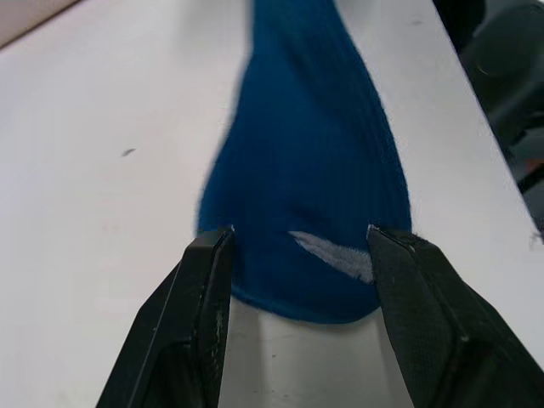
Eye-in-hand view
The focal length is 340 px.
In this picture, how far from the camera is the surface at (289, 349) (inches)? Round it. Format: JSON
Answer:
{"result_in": 4}
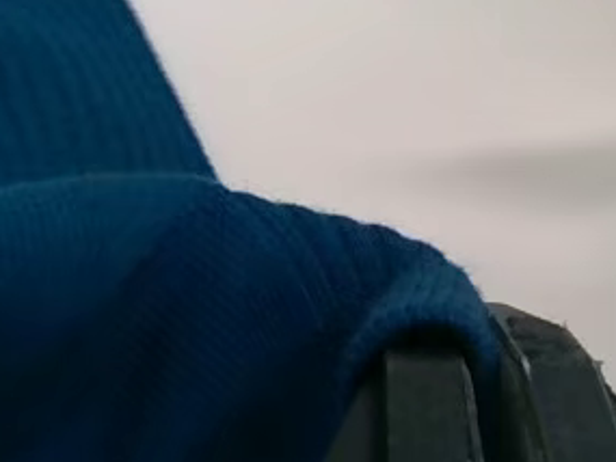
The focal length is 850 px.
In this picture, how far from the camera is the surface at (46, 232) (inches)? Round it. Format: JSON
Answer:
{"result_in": 4}
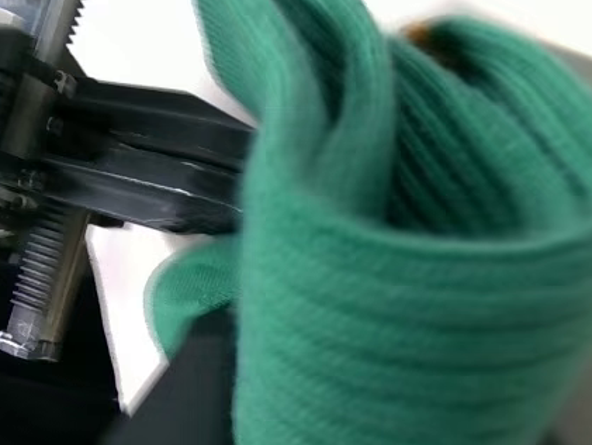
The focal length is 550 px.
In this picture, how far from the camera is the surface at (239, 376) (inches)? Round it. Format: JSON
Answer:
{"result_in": 2}
